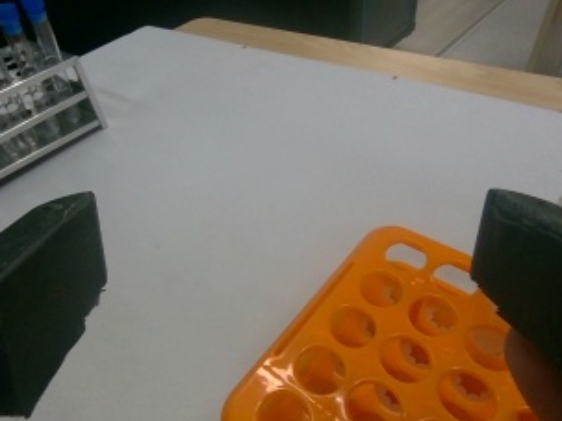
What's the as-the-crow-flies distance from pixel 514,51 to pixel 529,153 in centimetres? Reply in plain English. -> From pixel 514,51 to pixel 529,153 it is 196.1 centimeters.
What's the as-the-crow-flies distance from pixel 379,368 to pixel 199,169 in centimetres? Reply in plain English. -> From pixel 379,368 to pixel 199,169 it is 22.6 centimeters.
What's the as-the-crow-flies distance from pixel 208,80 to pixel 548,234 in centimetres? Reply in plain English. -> From pixel 208,80 to pixel 548,234 it is 41.9 centimeters.
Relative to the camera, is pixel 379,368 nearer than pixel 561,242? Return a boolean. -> False
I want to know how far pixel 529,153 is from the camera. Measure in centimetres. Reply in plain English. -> Pixel 529,153 lies at roughly 30.4 centimeters from the camera.
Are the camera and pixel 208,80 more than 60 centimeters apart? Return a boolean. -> False
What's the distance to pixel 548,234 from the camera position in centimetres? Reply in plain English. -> Judging by eye, pixel 548,234 is 7.2 centimeters from the camera.
